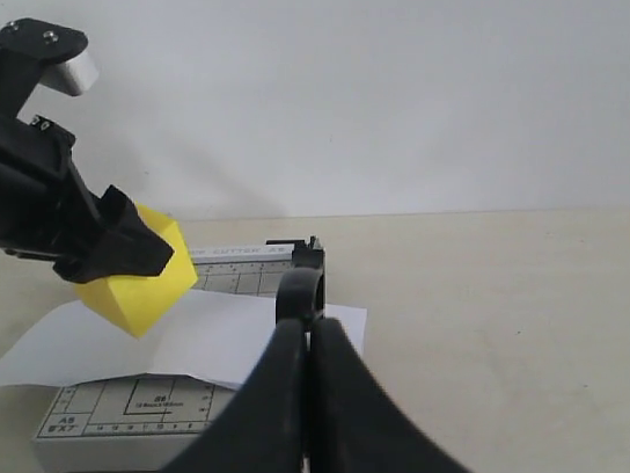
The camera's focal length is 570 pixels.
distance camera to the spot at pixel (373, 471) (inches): 2.7
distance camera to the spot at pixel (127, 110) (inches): 25.7
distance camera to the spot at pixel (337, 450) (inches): 2.9
